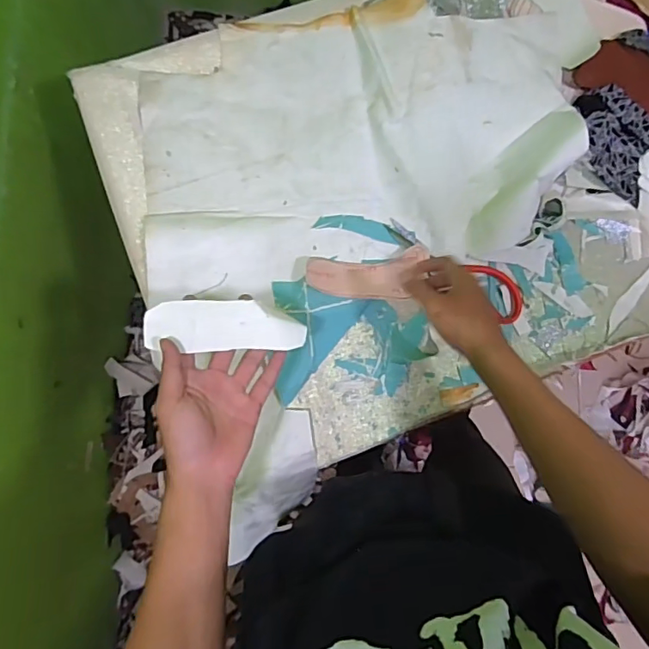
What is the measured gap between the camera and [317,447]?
0.688 meters

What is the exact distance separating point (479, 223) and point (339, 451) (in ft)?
1.177

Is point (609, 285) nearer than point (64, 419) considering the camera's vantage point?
Yes

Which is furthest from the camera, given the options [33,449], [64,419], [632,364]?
[632,364]

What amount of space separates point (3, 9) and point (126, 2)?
1.515ft

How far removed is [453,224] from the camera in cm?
68.3

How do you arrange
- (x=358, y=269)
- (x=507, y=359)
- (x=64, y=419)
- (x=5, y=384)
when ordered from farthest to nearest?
(x=64, y=419), (x=5, y=384), (x=358, y=269), (x=507, y=359)

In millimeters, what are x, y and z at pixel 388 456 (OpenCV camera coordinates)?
(181, 357, 1425)

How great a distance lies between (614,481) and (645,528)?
3.7cm

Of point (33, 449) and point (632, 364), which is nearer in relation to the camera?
point (33, 449)

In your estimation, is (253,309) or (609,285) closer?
(253,309)

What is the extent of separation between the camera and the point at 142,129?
2.295ft

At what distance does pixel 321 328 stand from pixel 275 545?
0.848 feet

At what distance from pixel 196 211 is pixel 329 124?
0.215 metres

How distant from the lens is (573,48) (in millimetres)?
676

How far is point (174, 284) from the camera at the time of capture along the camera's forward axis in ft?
2.258

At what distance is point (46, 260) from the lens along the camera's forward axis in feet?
3.198

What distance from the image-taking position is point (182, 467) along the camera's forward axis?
452 mm

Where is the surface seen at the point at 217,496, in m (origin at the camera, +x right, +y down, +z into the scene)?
(-0.090, 0.146, 0.462)

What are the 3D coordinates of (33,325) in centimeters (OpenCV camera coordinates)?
(-49.5, -0.2, 94.5)

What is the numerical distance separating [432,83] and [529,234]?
0.786 feet

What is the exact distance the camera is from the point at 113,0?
3.761ft

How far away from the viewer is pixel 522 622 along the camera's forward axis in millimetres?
332
